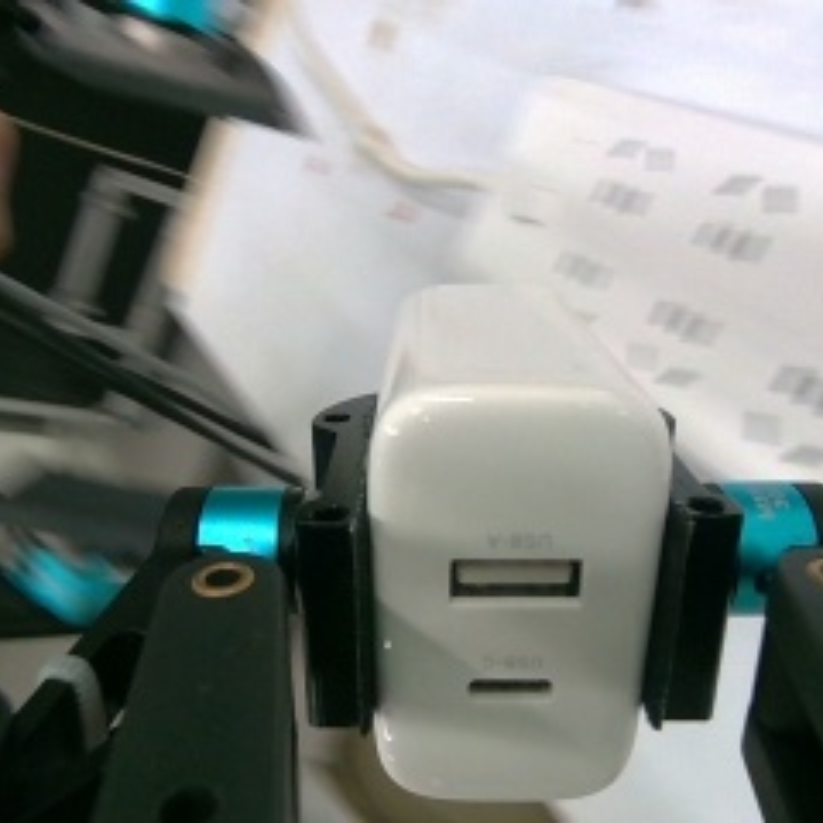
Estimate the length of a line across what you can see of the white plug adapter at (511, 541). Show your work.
Actual size ≈ 3.0 cm
Endpoints: (375, 541), (660, 541)
Size in pixels = 660 - 375 = 285 px
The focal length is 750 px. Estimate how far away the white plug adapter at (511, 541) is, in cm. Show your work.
Distance = focal length · actual size / size in pixels = 750 · 3.0 / 285 = 7.9 cm
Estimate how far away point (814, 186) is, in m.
0.187
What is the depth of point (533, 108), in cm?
26.6
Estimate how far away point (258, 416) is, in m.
0.440
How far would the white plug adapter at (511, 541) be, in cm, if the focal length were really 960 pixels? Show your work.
Distance = focal length · actual size / size in pixels = 960 · 3.0 / 285 = 10.1 cm
